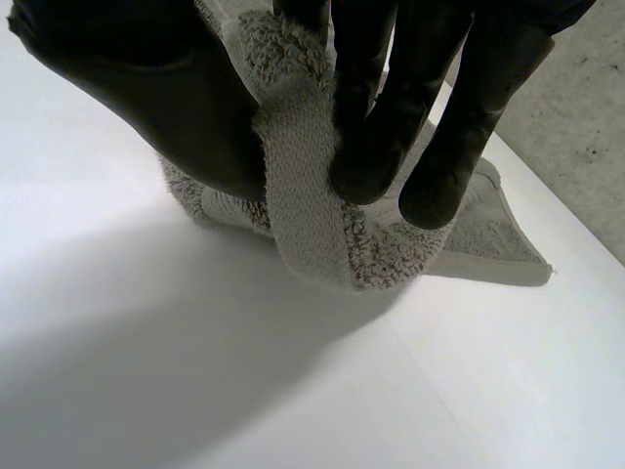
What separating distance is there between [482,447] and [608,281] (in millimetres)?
404

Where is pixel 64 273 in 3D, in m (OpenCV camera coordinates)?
(-0.081, 0.014, 0.127)

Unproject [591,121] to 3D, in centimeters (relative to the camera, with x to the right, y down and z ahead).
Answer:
(41.6, -16.2, 56.1)

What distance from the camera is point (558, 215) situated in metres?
0.538

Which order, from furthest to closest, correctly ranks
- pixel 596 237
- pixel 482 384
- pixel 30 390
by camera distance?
pixel 596 237 → pixel 482 384 → pixel 30 390

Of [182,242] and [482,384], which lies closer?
[182,242]

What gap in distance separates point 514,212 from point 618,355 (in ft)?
0.546

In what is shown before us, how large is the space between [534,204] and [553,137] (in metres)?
0.168

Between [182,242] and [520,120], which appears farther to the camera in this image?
[520,120]

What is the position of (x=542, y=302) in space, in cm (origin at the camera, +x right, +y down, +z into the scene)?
(19.1, 5.8, 31.2)

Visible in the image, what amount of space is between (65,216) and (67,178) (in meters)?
0.019

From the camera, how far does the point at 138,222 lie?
15.4 cm

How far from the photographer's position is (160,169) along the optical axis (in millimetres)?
179

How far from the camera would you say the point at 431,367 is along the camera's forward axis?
193mm

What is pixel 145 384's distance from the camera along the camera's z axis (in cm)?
12.0

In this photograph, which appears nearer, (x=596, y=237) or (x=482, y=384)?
(x=482, y=384)

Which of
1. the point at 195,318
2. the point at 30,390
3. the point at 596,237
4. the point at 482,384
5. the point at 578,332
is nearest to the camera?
the point at 30,390

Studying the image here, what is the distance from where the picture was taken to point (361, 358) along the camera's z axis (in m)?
0.173

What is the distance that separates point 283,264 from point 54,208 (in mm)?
94

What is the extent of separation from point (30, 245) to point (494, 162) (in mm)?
546

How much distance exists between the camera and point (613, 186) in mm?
554

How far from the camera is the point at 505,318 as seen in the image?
0.264 m

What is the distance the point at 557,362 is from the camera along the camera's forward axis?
267 mm
